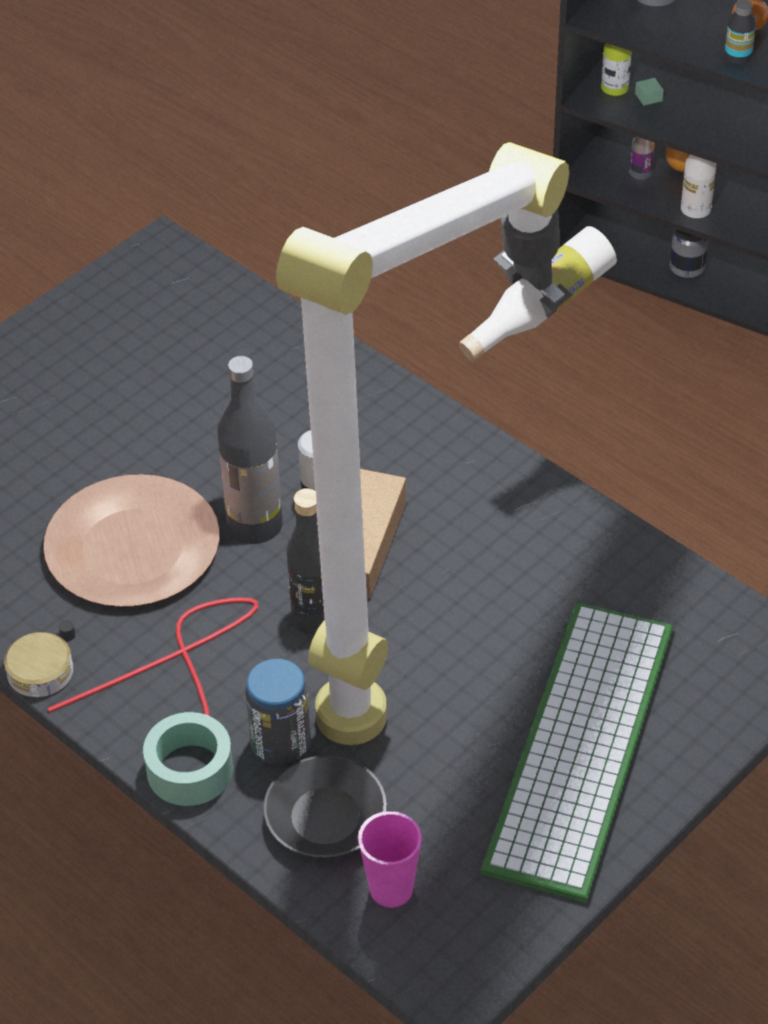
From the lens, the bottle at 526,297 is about two hundred seventy-nine centimetres away.
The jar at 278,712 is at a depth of two hundred sixty-seven centimetres.
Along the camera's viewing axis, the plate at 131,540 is three hundred centimetres out.
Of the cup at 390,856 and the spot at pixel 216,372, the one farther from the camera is the spot at pixel 216,372.
